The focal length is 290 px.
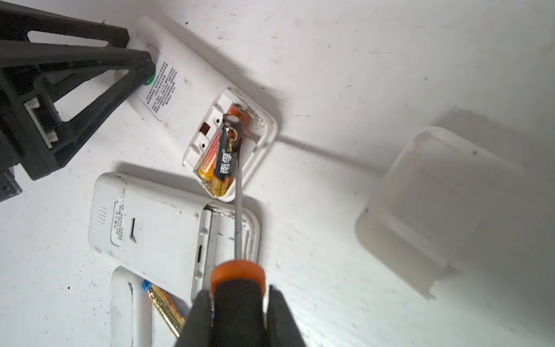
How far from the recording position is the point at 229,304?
0.273 ft

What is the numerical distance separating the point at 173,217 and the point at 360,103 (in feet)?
0.382

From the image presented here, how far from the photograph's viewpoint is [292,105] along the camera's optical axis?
15.3 cm

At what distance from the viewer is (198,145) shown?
0.161m

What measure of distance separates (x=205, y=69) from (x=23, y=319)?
0.299 m

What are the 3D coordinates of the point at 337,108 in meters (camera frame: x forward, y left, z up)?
(0.143, -0.028, 0.030)

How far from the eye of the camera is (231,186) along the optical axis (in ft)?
0.519

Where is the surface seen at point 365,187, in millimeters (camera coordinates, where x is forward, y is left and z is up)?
(141, -39, -5)

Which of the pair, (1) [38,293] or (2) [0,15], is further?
(1) [38,293]

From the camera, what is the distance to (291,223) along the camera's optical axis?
0.510ft

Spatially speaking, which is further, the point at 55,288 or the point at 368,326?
the point at 55,288

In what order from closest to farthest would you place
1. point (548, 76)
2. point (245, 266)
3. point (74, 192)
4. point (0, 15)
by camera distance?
point (245, 266), point (548, 76), point (0, 15), point (74, 192)

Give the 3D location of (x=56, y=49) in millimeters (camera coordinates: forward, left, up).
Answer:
(126, 108, 57)

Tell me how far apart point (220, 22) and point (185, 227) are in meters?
0.117

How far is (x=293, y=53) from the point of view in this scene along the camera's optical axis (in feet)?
0.497

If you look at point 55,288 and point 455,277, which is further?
point 55,288

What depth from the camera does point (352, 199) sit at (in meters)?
0.143

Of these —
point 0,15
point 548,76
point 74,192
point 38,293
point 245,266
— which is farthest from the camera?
point 38,293

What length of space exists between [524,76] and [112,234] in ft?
0.748

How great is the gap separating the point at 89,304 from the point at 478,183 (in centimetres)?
26.6

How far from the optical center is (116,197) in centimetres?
19.1

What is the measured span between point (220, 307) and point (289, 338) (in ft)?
0.073

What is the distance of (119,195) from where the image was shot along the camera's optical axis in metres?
0.190
